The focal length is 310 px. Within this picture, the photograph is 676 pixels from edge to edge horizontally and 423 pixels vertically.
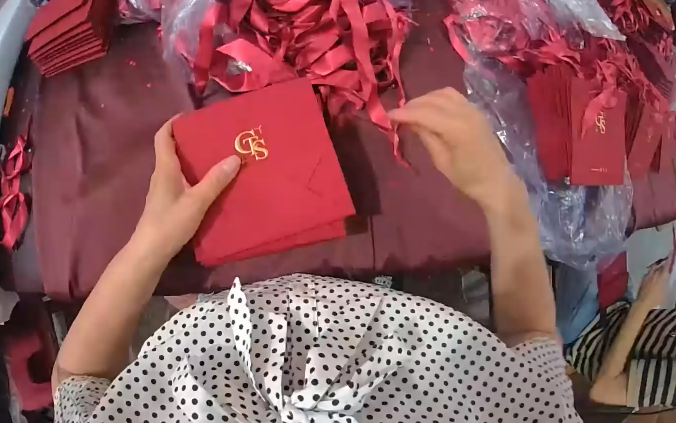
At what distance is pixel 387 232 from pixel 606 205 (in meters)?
0.385

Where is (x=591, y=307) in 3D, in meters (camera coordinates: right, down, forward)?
(0.693, 0.248, 0.590)

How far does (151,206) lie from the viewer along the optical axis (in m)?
0.224

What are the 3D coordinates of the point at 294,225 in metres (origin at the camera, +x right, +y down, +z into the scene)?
(-0.037, 0.012, 0.261)

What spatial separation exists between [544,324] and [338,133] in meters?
0.321

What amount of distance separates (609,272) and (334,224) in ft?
2.721

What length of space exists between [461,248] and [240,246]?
0.790 feet

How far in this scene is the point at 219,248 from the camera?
24.9 centimetres

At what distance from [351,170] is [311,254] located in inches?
3.87

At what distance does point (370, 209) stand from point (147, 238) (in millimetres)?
220

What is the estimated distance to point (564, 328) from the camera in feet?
2.033

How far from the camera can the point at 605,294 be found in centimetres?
57.2

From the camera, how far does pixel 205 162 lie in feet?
0.832

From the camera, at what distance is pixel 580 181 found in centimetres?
30.2

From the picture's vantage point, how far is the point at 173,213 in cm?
22.3

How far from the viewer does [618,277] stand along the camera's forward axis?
571 millimetres

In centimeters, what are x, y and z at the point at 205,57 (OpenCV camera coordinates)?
(-13.0, -15.4, 25.6)

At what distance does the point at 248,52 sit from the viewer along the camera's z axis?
0.259 metres
